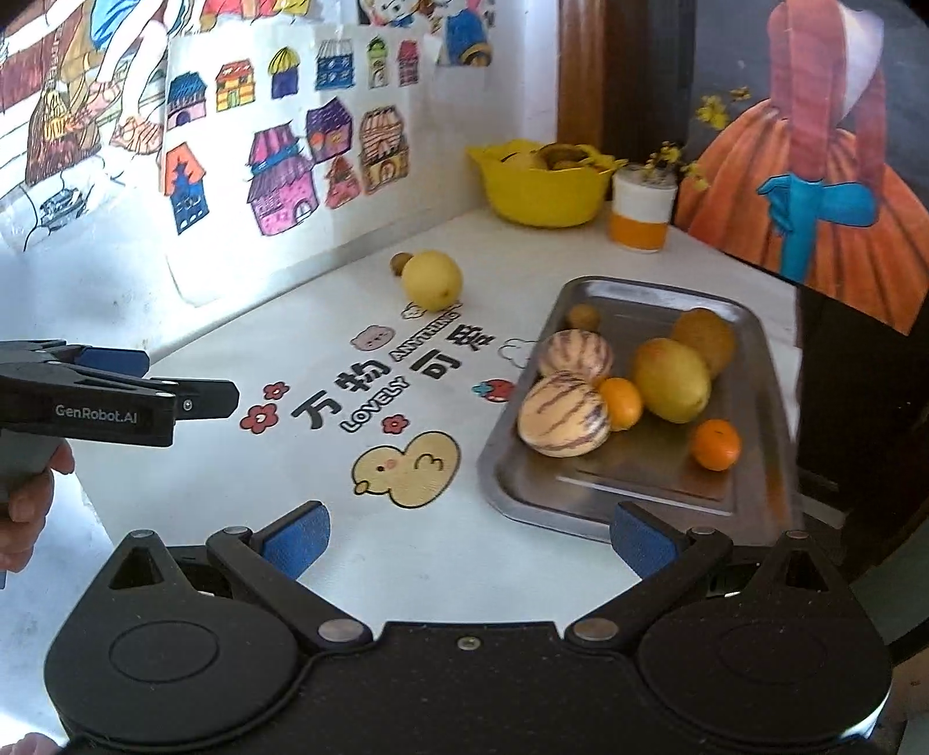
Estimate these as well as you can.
Judging from the image, how far is the dull orange-yellow round fruit located at (620, 394) from the pale striped fruit located at (562, 415)?
Options: 1.2 inches | 2.0 inches
-> 2.0 inches
open gripper how much for the pale striped fruit located at (562, 415)?
Options: 1.3 inches | 0.8 inches | 3.1 inches | 2.0 inches
-> 2.0 inches
How far from the camera would you say the metal tray located at (749, 502) is?
Options: 8.9 inches | 13.0 inches
-> 8.9 inches
